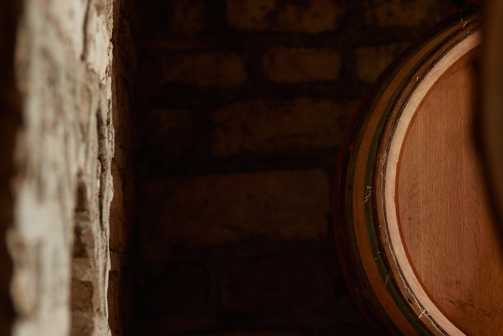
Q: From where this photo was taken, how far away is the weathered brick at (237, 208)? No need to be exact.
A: about 111 cm
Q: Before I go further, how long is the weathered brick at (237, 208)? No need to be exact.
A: about 38 cm
